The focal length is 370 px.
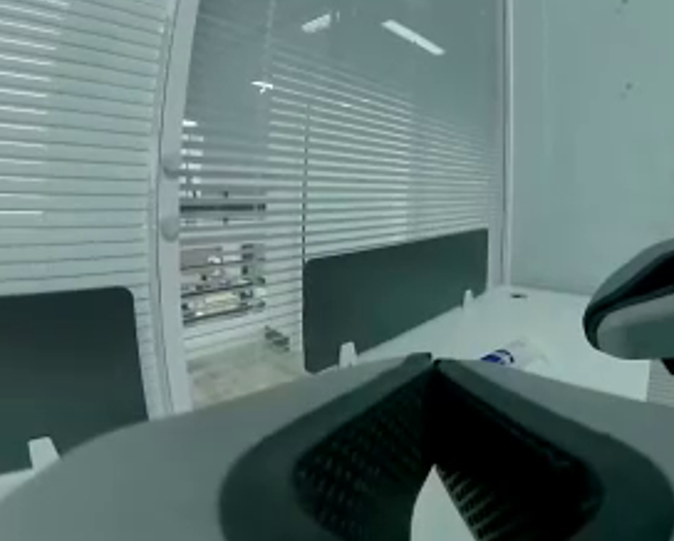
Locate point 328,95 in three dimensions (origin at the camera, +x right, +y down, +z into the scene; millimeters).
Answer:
(-30, -368, 748)

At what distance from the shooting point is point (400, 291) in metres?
0.946

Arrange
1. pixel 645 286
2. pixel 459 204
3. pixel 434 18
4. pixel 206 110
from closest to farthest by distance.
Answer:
pixel 645 286
pixel 206 110
pixel 434 18
pixel 459 204

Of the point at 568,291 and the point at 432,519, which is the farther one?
the point at 568,291

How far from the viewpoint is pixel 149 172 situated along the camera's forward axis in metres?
0.553

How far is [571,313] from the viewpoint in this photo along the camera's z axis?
41.02 inches

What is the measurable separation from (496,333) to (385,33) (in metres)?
0.848

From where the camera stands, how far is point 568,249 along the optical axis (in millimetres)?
1215

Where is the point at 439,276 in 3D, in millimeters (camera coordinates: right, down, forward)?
(293, 24, 1065)

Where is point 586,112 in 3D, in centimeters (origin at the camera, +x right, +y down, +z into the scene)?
(88.6, -54.2, 106.1)

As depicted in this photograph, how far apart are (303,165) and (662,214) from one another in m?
1.159

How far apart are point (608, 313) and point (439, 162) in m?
0.968

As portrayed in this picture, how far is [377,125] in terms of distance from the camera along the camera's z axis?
2.803ft

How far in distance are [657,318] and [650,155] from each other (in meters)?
1.248

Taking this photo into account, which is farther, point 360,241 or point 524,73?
point 524,73

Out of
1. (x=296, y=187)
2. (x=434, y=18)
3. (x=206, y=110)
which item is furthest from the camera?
(x=434, y=18)

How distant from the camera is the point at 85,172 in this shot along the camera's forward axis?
0.491 m

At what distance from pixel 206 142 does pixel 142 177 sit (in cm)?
12.2

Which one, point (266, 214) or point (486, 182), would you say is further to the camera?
point (486, 182)

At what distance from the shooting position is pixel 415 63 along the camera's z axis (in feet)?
2.961

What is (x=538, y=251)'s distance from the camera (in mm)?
1303

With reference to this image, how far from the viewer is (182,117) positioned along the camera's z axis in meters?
0.551

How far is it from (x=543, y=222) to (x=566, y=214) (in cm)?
9.3
